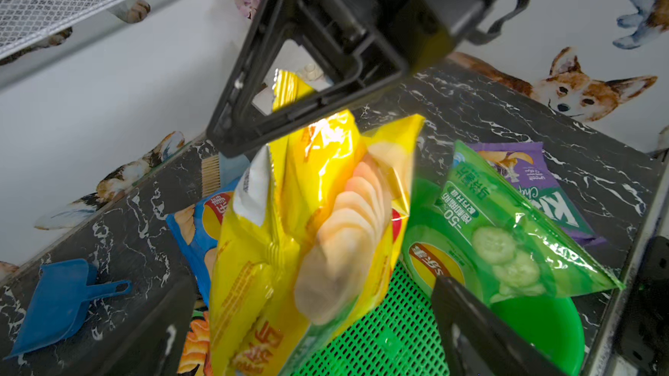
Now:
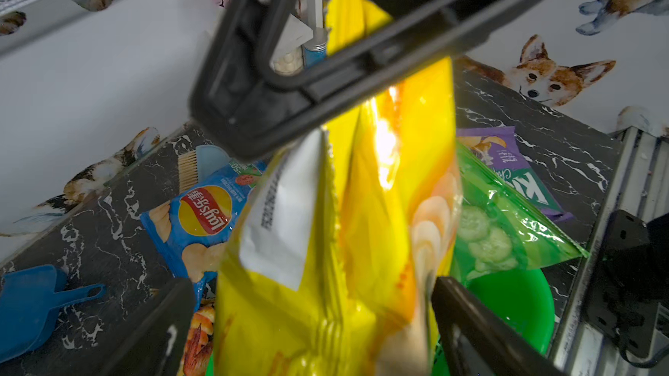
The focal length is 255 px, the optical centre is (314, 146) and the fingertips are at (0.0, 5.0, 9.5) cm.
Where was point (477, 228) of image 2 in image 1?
[503, 251]
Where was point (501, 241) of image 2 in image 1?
[527, 266]
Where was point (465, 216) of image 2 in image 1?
[490, 238]
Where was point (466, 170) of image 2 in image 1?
[492, 191]
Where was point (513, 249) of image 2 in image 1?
[541, 275]
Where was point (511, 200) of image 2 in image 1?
[540, 225]
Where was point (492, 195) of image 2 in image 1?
[519, 219]
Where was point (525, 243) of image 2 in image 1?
[554, 270]
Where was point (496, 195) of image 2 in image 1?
[524, 218]
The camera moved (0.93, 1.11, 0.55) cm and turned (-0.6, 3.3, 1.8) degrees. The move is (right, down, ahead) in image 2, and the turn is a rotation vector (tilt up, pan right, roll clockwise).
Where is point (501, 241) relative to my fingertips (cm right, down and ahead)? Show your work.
Match in image 1: (527, 266)
Lens distortion: small, but non-square pixels can throw off triangulation
Depth ~ 25.9 cm
Right of the camera ~ 19.0 cm
Down from the camera ~ 9.1 cm
From the fingertips = (right, down, depth) - fingertips = (19.0, 9.1, 25.9) - (0.0, 5.0, 9.5) = (19.0, 4.1, 16.4) cm
Between the fingers? no
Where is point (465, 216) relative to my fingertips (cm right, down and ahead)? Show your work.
Match in image 1: (490, 238)
Lens distortion: small, but non-square pixels can throw off triangulation
Depth ~ 27.5 cm
Right of the camera ~ 16.3 cm
Down from the camera ~ 7.1 cm
From the fingertips = (right, down, depth) - fingertips = (16.3, 7.1, 27.5) - (0.0, 5.0, 9.5) = (16.3, 2.1, 18.0) cm
Between the fingers? no
